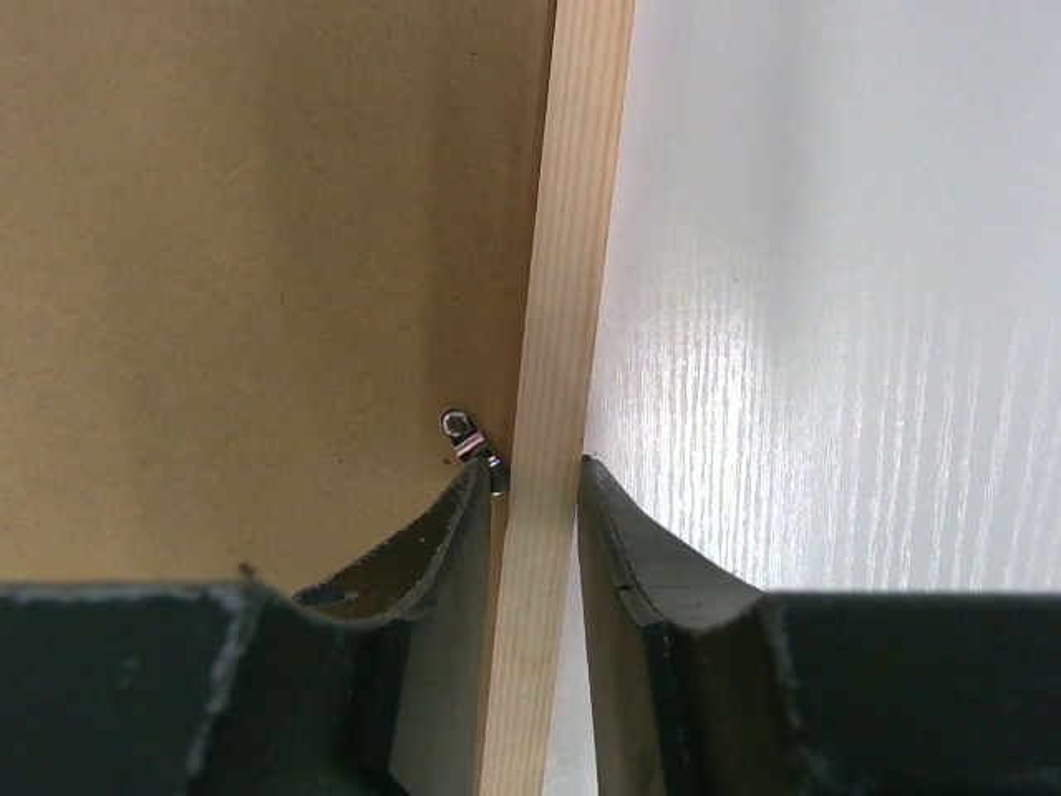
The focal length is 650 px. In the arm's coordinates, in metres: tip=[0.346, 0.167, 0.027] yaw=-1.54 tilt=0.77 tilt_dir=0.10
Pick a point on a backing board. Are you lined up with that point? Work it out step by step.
Backing board: pixel (249, 249)
Where the gripper would land if lowered straight down: (533, 474)
Error right in the image ≈ -0.066 m
Error up in the image ≈ 0.053 m
Image right, in the arm's axes = (cos(yaw), sin(yaw)) = (cos(-1.54), sin(-1.54)) = (0.031, -1.000)
Image up, in the arm's axes = (-sin(yaw), cos(yaw)) = (1.000, 0.031)
Move = error right × image right + error up × image up = -0.066 × (0.031, -1.000) + 0.053 × (1.000, 0.031) = (0.051, 0.068) m
Target = tip + move = (0.346, 0.167) + (0.051, 0.068) = (0.397, 0.235) m
Distance to move = √(0.051² + 0.068²) = 0.085 m
Lined up (within 0.02 m)? 0.085 ≥ 0.02, so no
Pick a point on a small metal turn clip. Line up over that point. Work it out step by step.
Small metal turn clip: pixel (465, 431)
Where the gripper would land if lowered straight down: (533, 474)
Error right in the image ≈ -0.017 m
Error up in the image ≈ 0.010 m
Image right, in the arm's axes = (cos(yaw), sin(yaw)) = (cos(-1.54), sin(-1.54)) = (0.031, -1.000)
Image up, in the arm's axes = (-sin(yaw), cos(yaw)) = (1.000, 0.031)
Move = error right × image right + error up × image up = -0.017 × (0.031, -1.000) + 0.010 × (1.000, 0.031) = (0.009, 0.017) m
Target = tip + move = (0.346, 0.167) + (0.009, 0.017) = (0.355, 0.184) m
Distance to move = √(0.009² + 0.017²) = 0.019 m
Lined up to begin with (within 0.02 m)? 0.019 < 0.02, so yes
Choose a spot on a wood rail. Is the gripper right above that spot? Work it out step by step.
Wood rail: pixel (572, 216)
Where the gripper would land if lowered straight down: (533, 474)
Error right in the image ≈ 0.009 m
Error up in the image ≈ 0.059 m
Image right, in the arm's axes = (cos(yaw), sin(yaw)) = (cos(-1.54), sin(-1.54)) = (0.031, -1.000)
Image up, in the arm's axes = (-sin(yaw), cos(yaw)) = (1.000, 0.031)
Move = error right × image right + error up × image up = 0.009 × (0.031, -1.000) + 0.059 × (1.000, 0.031) = (0.059, -0.007) m
Target = tip + move = (0.346, 0.167) + (0.059, -0.007) = (0.405, 0.160) m
Distance to move = √(0.059² + (-0.007)²) = 0.059 m
Lined up (within 0.02 m)? 0.059 ≥ 0.02, so no
